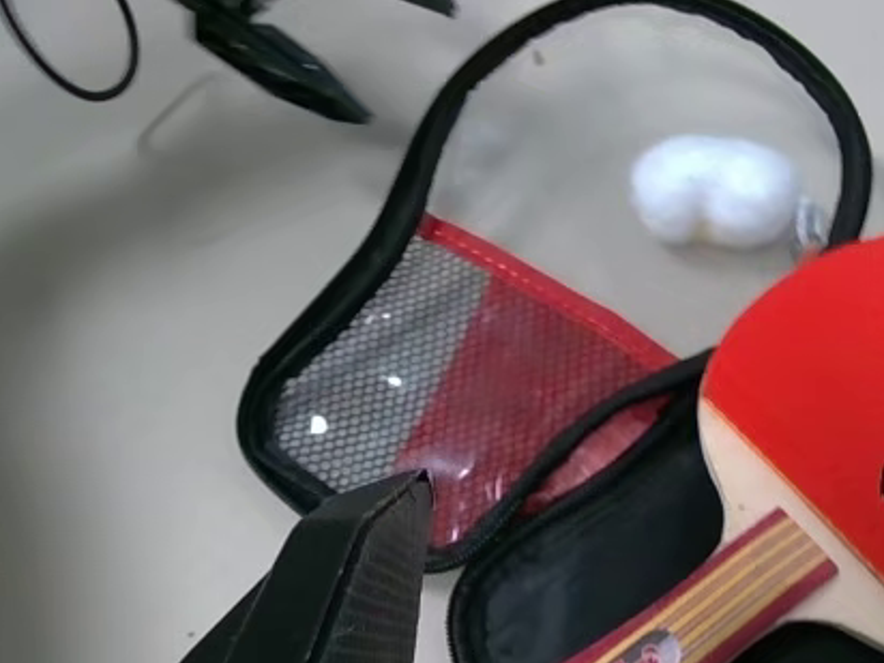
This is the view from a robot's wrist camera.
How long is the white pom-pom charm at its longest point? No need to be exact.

0.07 meters

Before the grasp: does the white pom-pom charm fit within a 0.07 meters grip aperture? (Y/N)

Y

